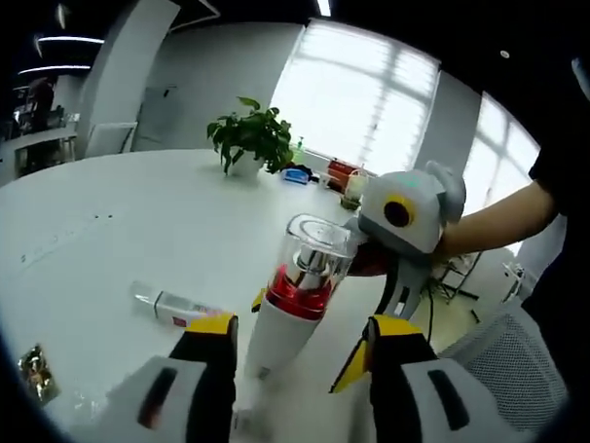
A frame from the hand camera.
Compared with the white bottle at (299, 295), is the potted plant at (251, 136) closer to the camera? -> no
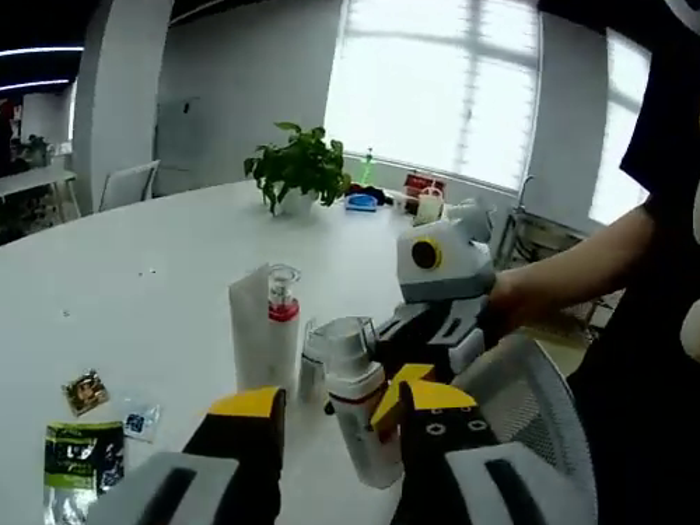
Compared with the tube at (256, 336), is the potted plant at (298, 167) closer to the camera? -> no
